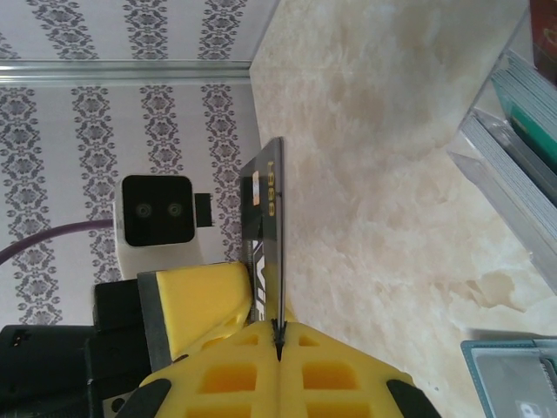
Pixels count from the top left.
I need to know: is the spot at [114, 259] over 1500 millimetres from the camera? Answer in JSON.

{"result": false}

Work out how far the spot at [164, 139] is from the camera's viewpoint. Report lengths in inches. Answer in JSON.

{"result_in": 29.6}

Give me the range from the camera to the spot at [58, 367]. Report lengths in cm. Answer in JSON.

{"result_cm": 20.1}

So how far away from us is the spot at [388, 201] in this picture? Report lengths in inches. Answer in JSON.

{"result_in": 13.7}

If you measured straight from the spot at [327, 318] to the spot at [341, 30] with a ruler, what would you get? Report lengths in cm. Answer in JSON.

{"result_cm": 39.9}

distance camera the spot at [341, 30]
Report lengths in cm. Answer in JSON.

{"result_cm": 38.5}

